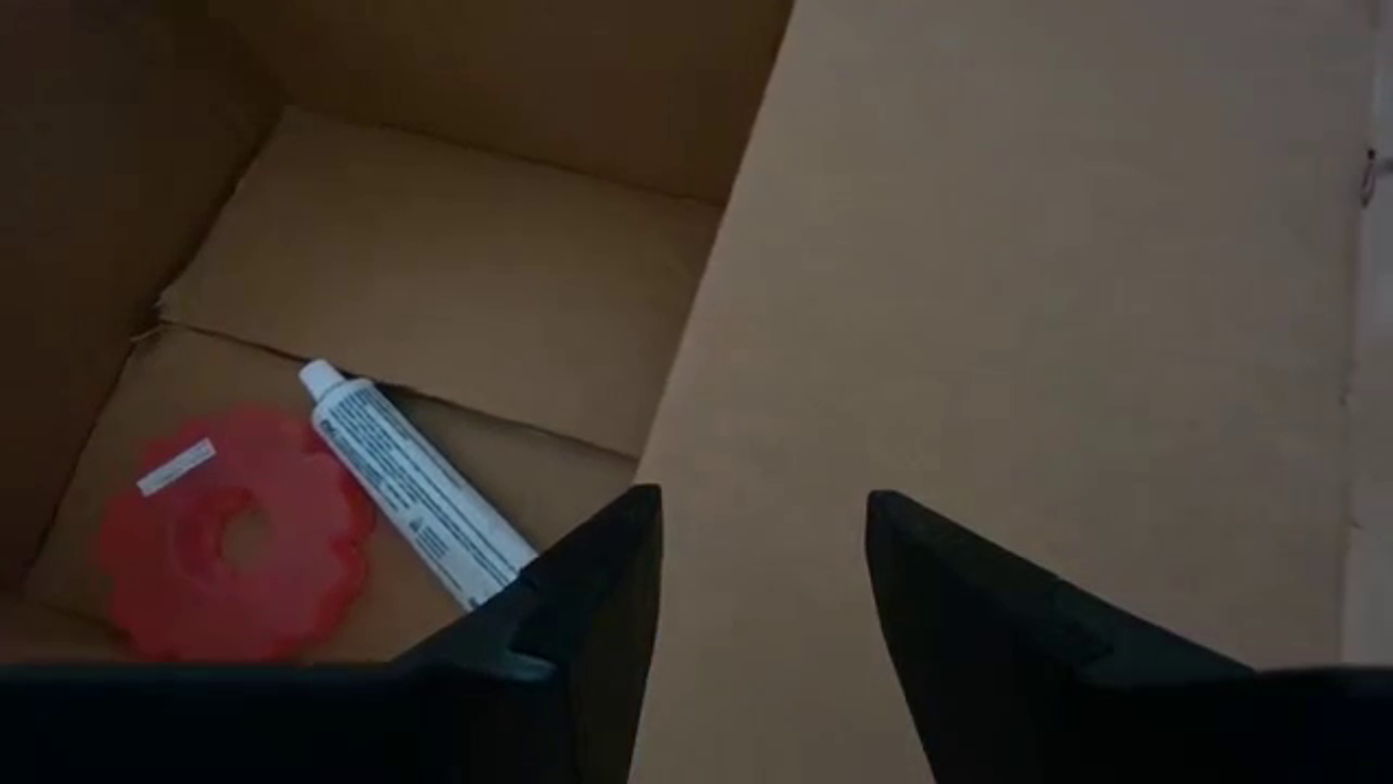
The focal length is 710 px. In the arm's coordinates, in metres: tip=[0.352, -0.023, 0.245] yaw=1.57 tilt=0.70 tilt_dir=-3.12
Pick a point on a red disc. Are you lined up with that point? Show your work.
Red disc: at (233, 530)
Spot straight below the gripper: (750, 573)
Gap right in the image: about -0.233 m
Gap up in the image: about 0.035 m
Image right, in the arm's axes = (cos(yaw), sin(yaw)) = (cos(1.57), sin(1.57)) = (0.001, 1.000)
Image up, in the arm's axes = (-sin(yaw), cos(yaw)) = (-1.000, 0.001)
Move = gap right * image right + gap up * image up = -0.233 * (0.001, 1.000) + 0.035 * (-1.000, 0.001) = (-0.035, -0.233) m
Target = tip + move = (0.352, -0.023) + (-0.035, -0.233) = (0.317, -0.256) m
Distance to move = sqrt((-0.035)^2 + (-0.233)^2) = 0.236 m
Lined up (within 0.02 m)? 0.236 >= 0.02, so no
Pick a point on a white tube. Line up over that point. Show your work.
White tube: at (412, 484)
Spot straight below the gripper: (750, 573)
Gap right in the image: about -0.147 m
Gap up in the image: about 0.054 m
Image right, in the arm's axes = (cos(yaw), sin(yaw)) = (cos(1.57), sin(1.57)) = (0.001, 1.000)
Image up, in the arm's axes = (-sin(yaw), cos(yaw)) = (-1.000, 0.001)
Move = gap right * image right + gap up * image up = -0.147 * (0.001, 1.000) + 0.054 * (-1.000, 0.001) = (-0.054, -0.147) m
Target = tip + move = (0.352, -0.023) + (-0.054, -0.147) = (0.298, -0.170) m
Distance to move = sqrt((-0.054)^2 + (-0.147)^2) = 0.157 m
Lined up to begin with (within 0.02 m)? 0.157 >= 0.02, so no
